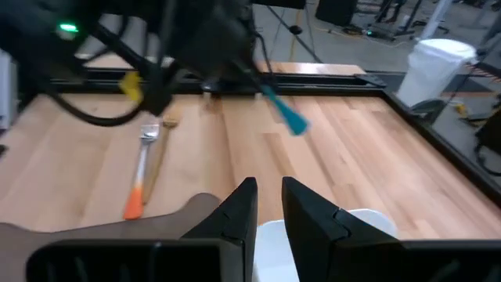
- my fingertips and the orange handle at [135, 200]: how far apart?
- ~264 mm
